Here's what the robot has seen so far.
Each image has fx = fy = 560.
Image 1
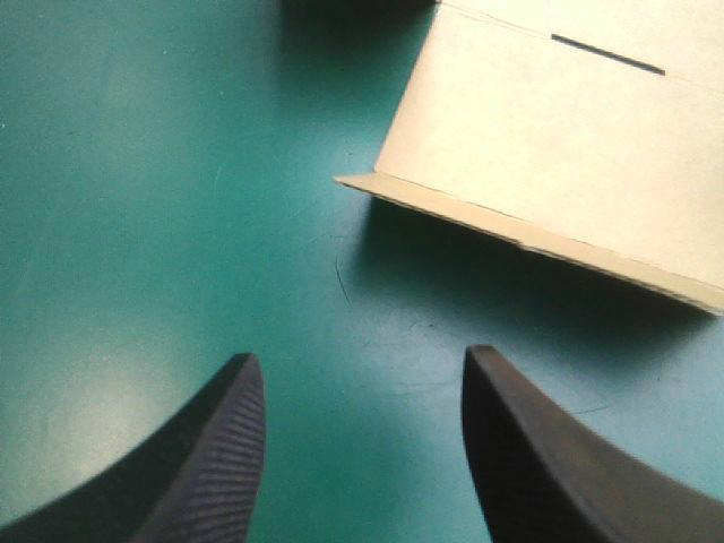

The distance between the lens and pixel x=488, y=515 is 0.104 m.
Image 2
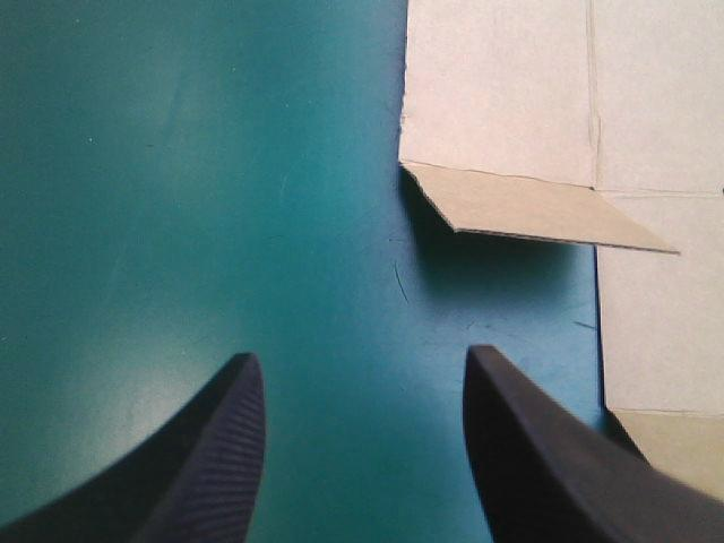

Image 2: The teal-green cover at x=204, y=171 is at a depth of 0.297 m.
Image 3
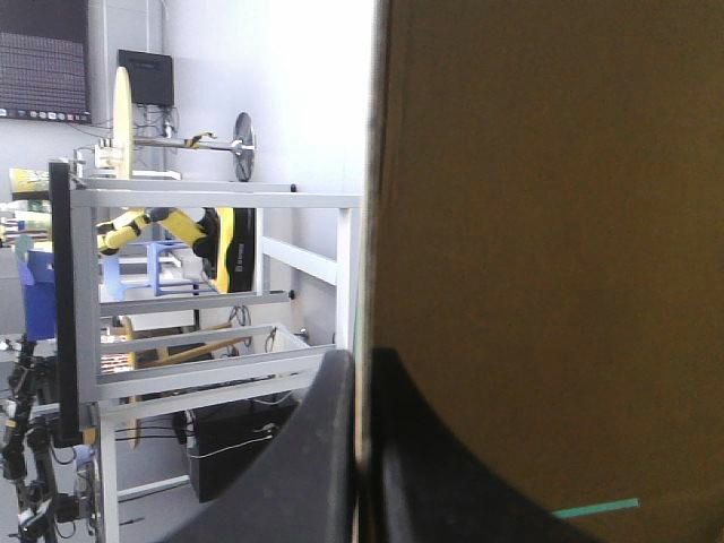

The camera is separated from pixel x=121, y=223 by 2.501 m.
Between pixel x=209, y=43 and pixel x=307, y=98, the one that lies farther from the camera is pixel x=209, y=43.
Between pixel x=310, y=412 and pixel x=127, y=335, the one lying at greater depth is pixel x=127, y=335.
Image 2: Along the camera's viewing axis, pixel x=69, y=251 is 0.290 m out.
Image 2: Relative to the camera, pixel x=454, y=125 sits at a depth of 0.291 m.
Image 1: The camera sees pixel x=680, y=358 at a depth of 0.248 m.
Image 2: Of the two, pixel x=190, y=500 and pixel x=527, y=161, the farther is pixel x=527, y=161.
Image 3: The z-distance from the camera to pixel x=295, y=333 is 2.730 m.
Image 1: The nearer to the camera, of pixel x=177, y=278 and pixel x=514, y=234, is pixel x=514, y=234.
